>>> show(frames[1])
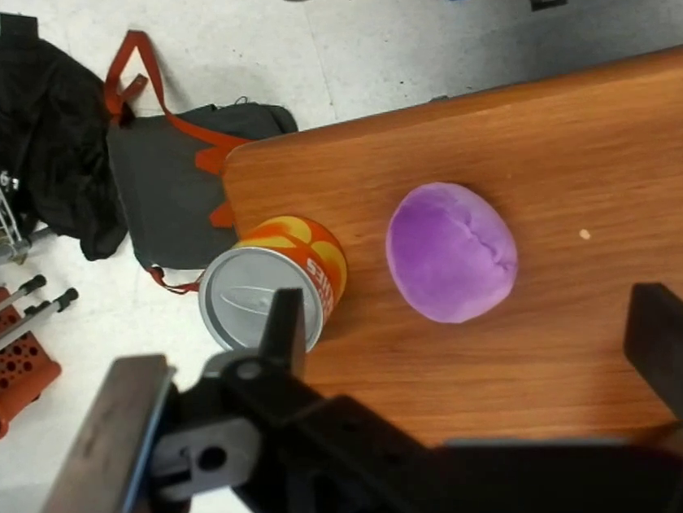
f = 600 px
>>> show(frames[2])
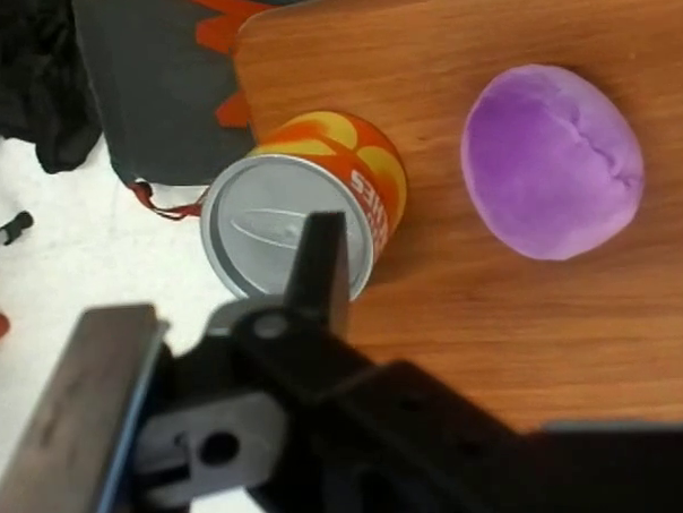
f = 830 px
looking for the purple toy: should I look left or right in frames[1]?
right
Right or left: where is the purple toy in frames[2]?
right
